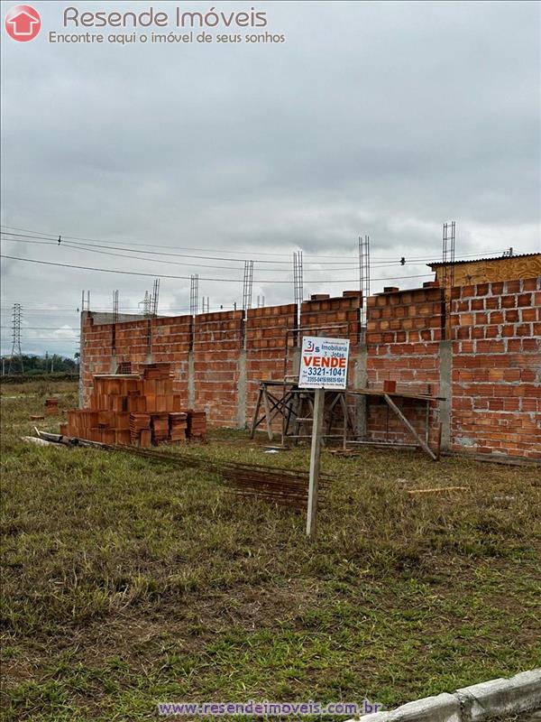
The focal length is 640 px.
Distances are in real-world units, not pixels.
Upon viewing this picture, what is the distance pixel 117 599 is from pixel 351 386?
25.2 ft

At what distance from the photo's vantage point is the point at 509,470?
884cm

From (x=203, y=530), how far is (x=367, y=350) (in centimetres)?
631

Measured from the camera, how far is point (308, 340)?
5.63 meters

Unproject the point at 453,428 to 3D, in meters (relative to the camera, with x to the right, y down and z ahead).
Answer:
(2.89, 1.06, 10.04)

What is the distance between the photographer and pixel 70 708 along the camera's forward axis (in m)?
3.40

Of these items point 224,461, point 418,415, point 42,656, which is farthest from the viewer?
point 418,415

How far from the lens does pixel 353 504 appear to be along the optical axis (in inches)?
253

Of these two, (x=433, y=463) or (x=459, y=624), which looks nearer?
(x=459, y=624)

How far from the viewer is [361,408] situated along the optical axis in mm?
11398

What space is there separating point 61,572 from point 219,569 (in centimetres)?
123

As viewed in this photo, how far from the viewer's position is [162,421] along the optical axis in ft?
38.0

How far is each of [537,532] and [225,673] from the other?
10.8ft

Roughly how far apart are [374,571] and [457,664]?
4.27 ft

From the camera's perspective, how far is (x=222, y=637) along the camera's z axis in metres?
4.01

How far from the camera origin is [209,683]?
3475 millimetres

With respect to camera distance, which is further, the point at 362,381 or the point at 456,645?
the point at 362,381

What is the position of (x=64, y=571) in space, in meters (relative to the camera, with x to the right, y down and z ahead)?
(-1.60, 1.64, 4.96)

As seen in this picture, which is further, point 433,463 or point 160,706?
point 433,463

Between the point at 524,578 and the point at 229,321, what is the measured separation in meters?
10.4

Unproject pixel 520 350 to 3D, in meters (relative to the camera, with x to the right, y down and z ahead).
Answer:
(3.65, -0.15, 9.29)

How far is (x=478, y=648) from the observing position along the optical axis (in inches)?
146

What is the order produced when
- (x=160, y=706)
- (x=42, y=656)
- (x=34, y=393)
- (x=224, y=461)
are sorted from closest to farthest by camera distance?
1. (x=160, y=706)
2. (x=42, y=656)
3. (x=224, y=461)
4. (x=34, y=393)
